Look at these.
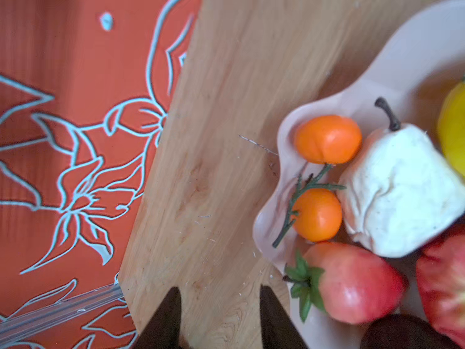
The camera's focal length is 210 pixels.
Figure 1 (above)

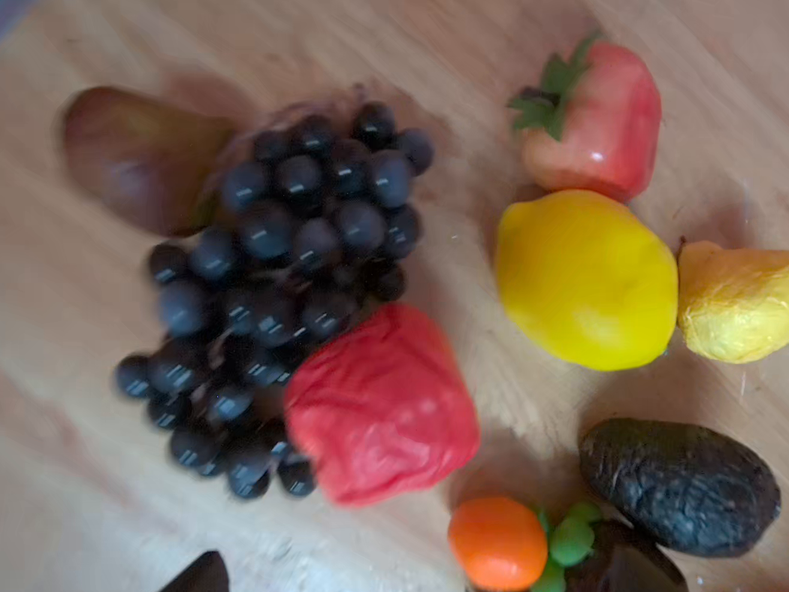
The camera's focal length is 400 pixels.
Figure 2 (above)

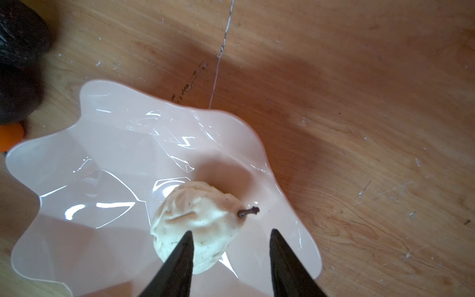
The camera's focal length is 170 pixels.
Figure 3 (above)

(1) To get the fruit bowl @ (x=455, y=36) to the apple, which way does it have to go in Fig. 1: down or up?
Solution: down
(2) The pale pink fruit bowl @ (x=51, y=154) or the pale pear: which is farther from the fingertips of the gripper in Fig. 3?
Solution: pale pink fruit bowl
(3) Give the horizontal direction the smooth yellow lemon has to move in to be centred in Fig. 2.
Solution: left
